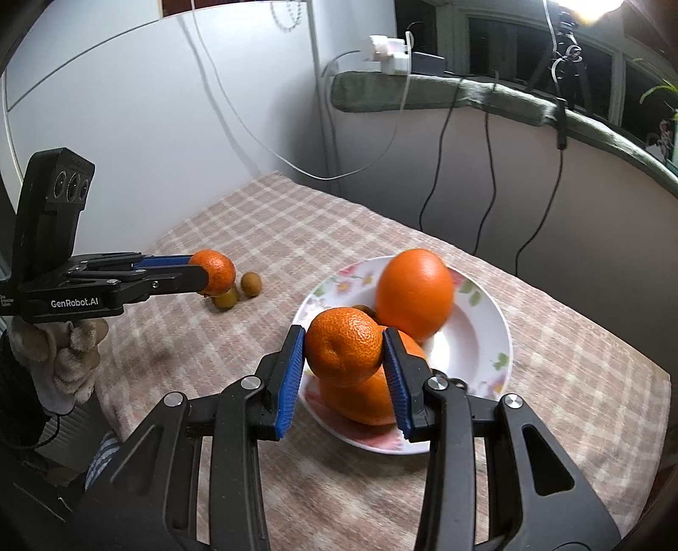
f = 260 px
distance from the surface at (424, 123) to the surface at (446, 168)	0.085m
the surface at (424, 289) depth (from camera)	0.180m
depth of the surface at (424, 123)	0.372m
the surface at (455, 159) range from camera	0.367m
the surface at (377, 99) distance from viewpoint	0.404m
